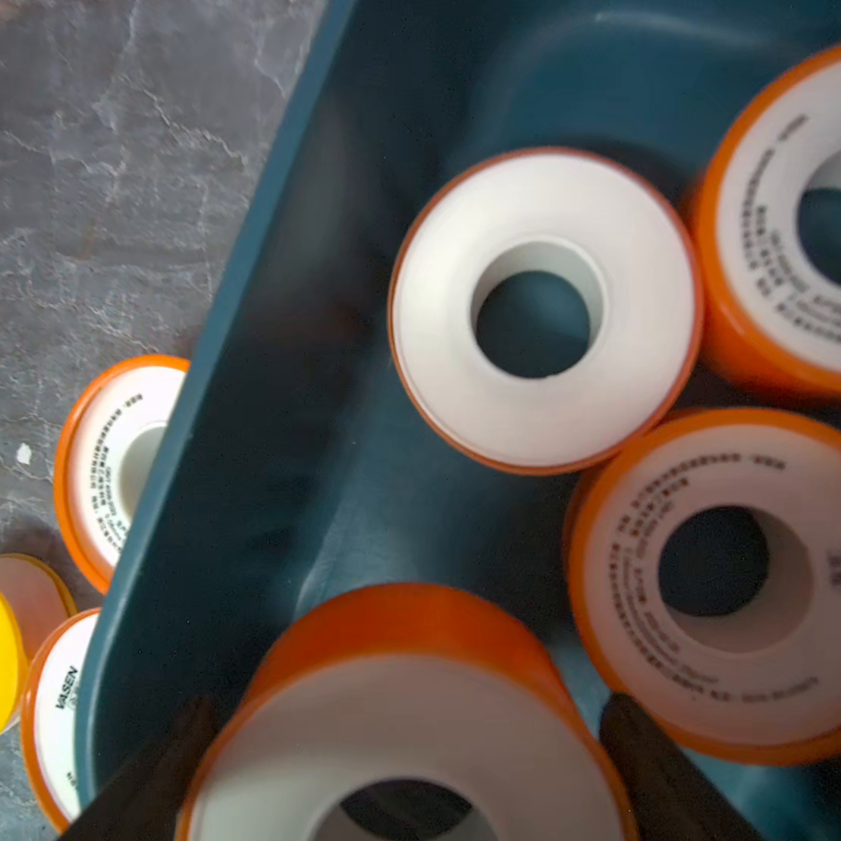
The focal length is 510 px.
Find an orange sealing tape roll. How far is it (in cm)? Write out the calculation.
Position in the image: (405, 685)
Edges: (214, 742), (597, 742)
Size in the image = 597 - 214 = 383 px
Real size ≈ 5.6 cm
Depth = focal length * real size / size in the image = 510 * 5.6 / 383 = 7.5 cm
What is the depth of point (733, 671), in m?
0.111
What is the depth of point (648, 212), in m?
0.113
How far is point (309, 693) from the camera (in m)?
0.074
